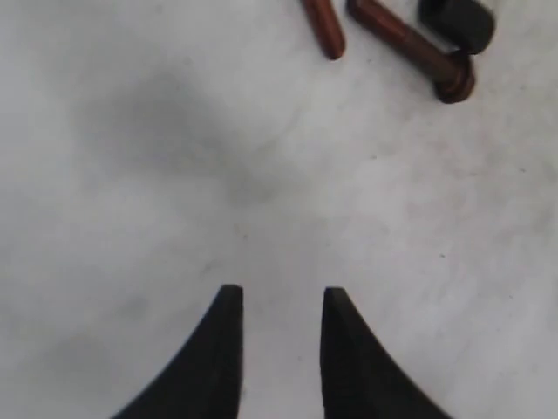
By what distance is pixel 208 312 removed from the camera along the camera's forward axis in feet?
0.33

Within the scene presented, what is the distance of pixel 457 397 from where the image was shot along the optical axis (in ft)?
0.92

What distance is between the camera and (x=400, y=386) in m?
0.08

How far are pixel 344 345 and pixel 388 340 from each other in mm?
154

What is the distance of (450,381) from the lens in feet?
0.89

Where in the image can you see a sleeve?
(458,23)

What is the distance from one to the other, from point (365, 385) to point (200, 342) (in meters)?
0.03

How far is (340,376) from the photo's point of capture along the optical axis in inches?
3.61

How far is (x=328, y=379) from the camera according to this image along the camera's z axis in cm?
10.4

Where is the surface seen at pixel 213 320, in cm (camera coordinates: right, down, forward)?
(-1.5, 2.9, 9.7)

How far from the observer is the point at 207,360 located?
84mm

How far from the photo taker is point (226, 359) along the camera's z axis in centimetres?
8.7

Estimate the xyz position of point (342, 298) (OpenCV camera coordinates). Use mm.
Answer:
(16, 27, 109)
